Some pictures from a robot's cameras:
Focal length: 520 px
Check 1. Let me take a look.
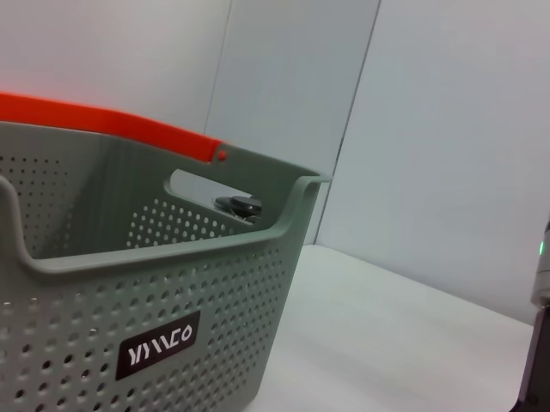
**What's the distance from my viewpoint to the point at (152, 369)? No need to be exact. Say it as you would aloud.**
Two hundred seventy-four millimetres

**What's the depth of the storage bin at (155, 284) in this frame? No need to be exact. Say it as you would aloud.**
Two hundred fifty-five millimetres

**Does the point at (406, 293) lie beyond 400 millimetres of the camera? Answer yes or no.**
Yes

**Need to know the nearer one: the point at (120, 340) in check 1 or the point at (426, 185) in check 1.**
The point at (120, 340) in check 1

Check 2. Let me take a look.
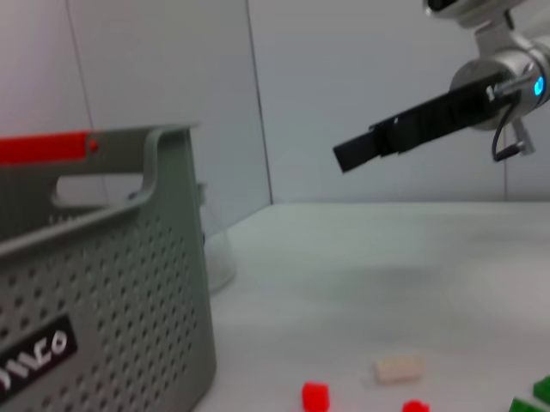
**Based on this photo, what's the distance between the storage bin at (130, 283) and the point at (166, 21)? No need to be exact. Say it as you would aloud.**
Five hundred seven millimetres

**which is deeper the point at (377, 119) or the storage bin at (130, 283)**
The point at (377, 119)

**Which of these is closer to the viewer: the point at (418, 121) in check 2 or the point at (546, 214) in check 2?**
The point at (418, 121) in check 2

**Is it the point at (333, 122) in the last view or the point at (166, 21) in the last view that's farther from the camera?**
The point at (333, 122) in the last view

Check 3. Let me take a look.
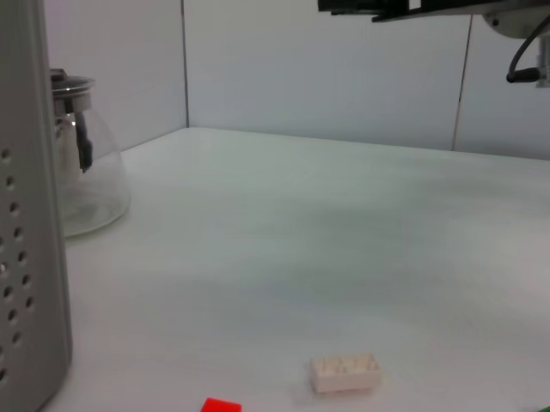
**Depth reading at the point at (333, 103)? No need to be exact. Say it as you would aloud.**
Seven hundred forty-seven millimetres

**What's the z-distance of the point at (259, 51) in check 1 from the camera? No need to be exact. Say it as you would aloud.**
Six hundred eighty-five millimetres

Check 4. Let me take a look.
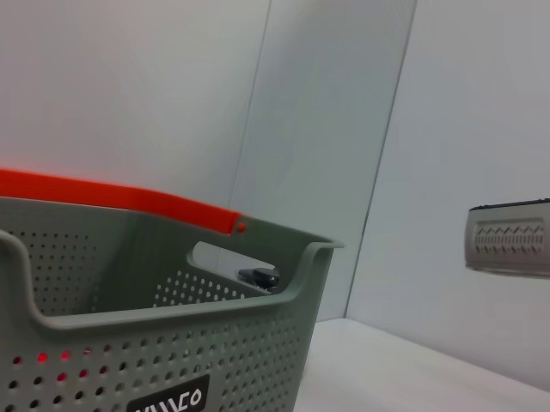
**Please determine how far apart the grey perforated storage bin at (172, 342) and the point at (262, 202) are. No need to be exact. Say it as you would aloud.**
Four hundred sixty-eight millimetres

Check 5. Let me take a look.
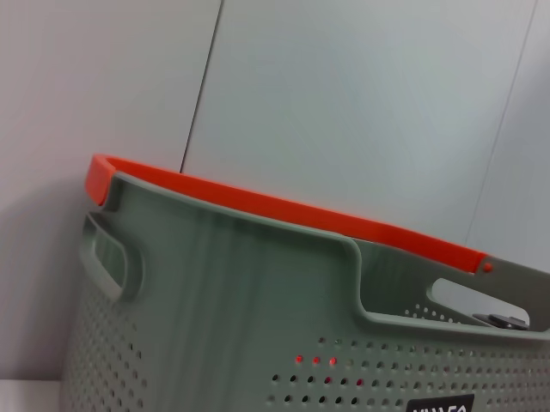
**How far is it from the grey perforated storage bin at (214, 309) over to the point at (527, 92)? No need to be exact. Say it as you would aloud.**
Six hundred five millimetres

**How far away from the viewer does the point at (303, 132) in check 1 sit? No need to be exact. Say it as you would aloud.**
Eight hundred forty-two millimetres

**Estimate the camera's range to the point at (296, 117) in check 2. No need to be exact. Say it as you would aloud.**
Nine hundred six millimetres

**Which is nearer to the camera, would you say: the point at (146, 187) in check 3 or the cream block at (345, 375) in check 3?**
The cream block at (345, 375) in check 3

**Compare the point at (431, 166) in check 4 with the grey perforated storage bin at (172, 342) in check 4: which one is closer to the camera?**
The grey perforated storage bin at (172, 342) in check 4

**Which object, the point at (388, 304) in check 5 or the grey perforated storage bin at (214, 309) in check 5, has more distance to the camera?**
The point at (388, 304) in check 5

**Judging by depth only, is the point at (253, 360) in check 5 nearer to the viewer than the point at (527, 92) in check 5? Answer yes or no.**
Yes

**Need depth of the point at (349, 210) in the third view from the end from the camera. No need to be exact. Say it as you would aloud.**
Four hundred ninety millimetres

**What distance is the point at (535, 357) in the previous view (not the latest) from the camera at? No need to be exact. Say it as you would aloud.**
Eight hundred twenty-eight millimetres

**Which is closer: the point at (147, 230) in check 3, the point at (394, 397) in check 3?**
The point at (394, 397) in check 3

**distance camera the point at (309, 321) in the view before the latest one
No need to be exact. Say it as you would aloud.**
Three hundred ninety-five millimetres

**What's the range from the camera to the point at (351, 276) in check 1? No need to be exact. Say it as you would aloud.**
Eight hundred fifty-six millimetres

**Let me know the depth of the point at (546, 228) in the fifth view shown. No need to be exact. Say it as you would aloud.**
Seven hundred sixty-four millimetres

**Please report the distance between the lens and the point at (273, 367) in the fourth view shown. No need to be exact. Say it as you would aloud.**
Three hundred sixty-three millimetres

